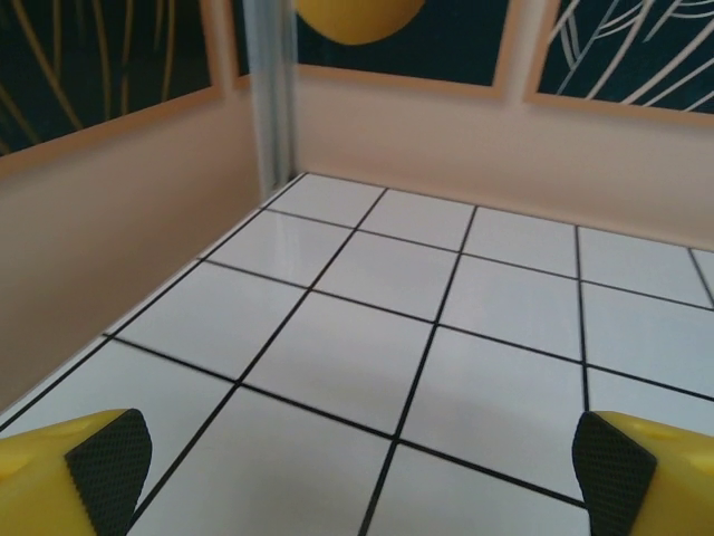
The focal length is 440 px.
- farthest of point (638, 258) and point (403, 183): Point (403, 183).
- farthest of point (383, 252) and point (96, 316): Point (383, 252).
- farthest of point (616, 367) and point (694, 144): Point (694, 144).
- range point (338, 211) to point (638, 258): 283 mm.
